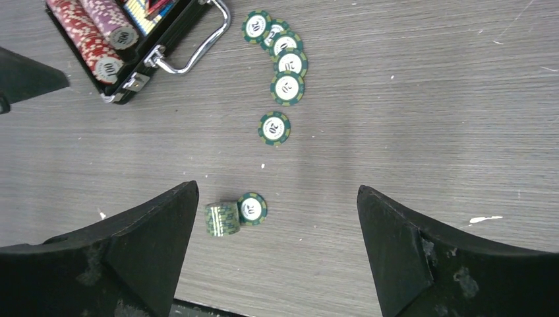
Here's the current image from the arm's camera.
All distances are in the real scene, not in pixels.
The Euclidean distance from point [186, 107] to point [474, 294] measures 37.4cm.
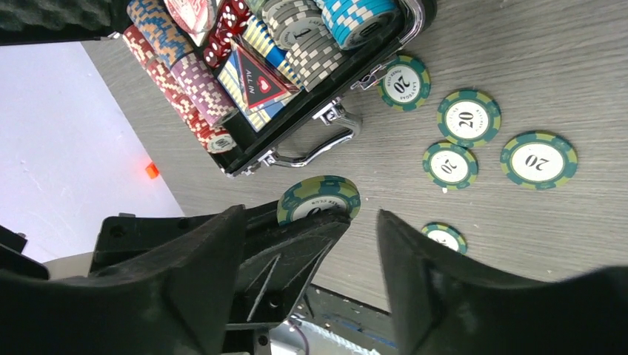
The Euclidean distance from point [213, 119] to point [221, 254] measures 24.1cm.
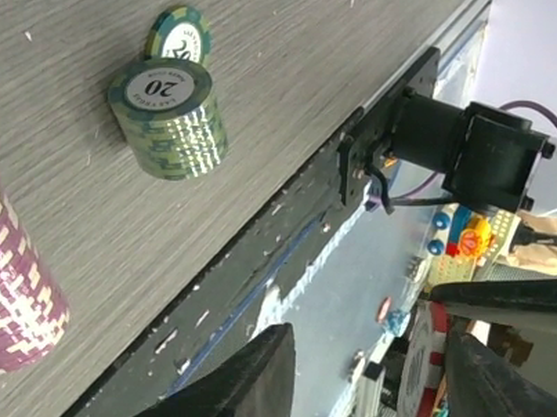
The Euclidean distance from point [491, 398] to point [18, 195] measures 19.8cm.
